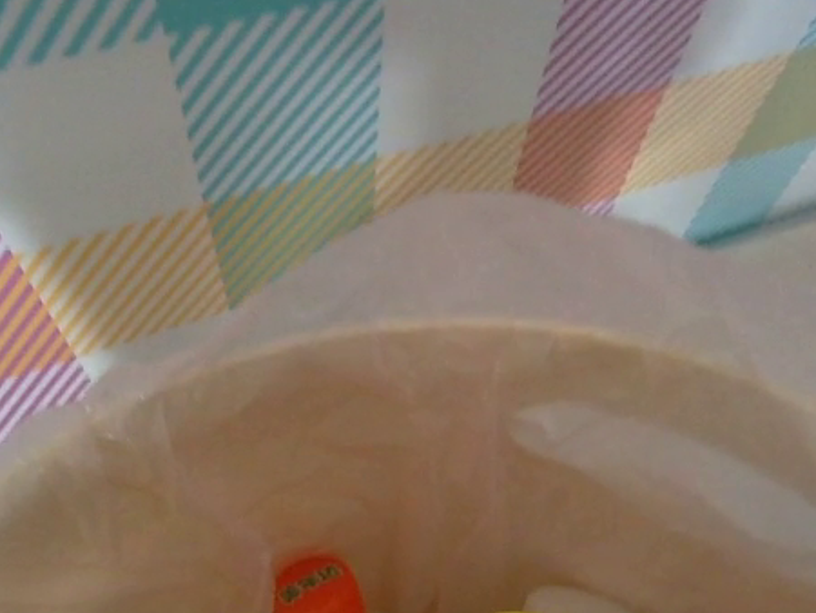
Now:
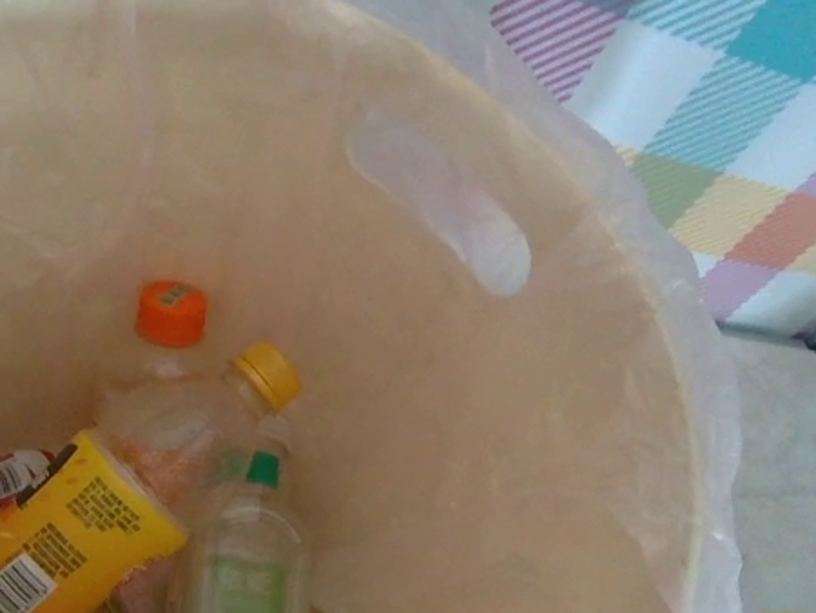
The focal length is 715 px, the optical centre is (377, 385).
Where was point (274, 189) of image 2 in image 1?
[428, 493]
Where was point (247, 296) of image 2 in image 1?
[426, 568]
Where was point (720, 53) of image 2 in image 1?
out of view
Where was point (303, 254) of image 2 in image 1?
[487, 533]
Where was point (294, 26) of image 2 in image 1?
[406, 378]
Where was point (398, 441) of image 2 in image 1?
out of view
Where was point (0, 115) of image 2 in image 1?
out of view
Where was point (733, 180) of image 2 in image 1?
out of view
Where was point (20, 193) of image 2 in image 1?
out of view
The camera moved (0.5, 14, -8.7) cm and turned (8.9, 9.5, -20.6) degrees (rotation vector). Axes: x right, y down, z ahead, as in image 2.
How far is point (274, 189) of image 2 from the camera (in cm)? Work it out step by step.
Match in image 1: (428, 493)
Lens distortion: small
Without the rotation = (428, 493) rotated by (-8.9, -9.5, 20.6) degrees = (248, 599)
Shift in y = 599 − 189 = 410 px
Pixels from centre = 599 − 385 = 214 px
Depth = (focal length × move down − pixels from centre × move ahead) / shift = (715 × 14 − 214 × (-8.7)) / 410 = (10010 − (-1861.8)) / 410 = 11871.8 / 410 = 29.0 cm
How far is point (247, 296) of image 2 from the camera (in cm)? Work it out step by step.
Match in image 1: (426, 568)
Lens distortion: small
Without the rotation = (426, 568) rotated by (-8.9, -9.5, 20.6) degrees = (216, 677)
Shift in y = 677 − 296 = 381 px
Pixels from centre = 677 − 385 = 292 px
Depth = (focal length × move down − pixels from centre × move ahead) / shift = (715 × 14 − 292 × (-8.7)) / 381 = (10010 − (-2540.4)) / 381 = 12550.4 / 381 = 32.9 cm
